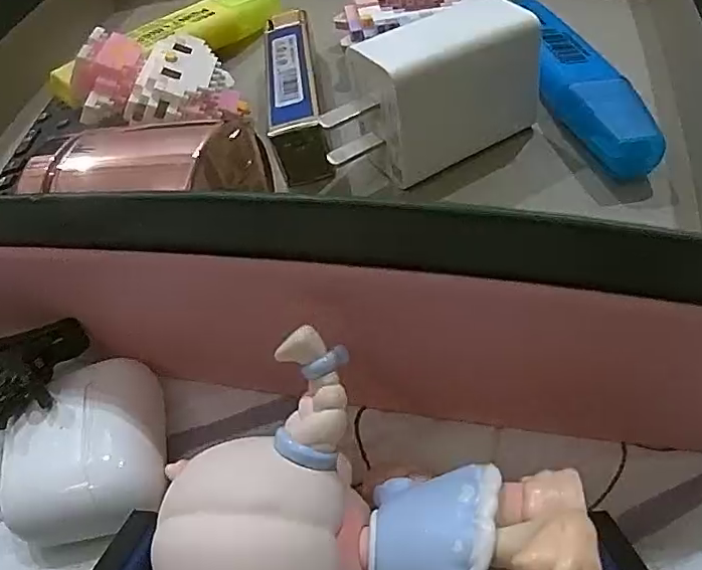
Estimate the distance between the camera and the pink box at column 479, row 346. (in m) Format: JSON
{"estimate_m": 0.105}
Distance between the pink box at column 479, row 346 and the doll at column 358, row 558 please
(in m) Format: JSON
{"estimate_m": 0.041}
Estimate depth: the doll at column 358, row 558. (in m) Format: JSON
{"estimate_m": 0.094}
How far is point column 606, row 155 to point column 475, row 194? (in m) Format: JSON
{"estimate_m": 0.038}
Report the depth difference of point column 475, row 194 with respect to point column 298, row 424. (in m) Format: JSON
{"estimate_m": 0.067}
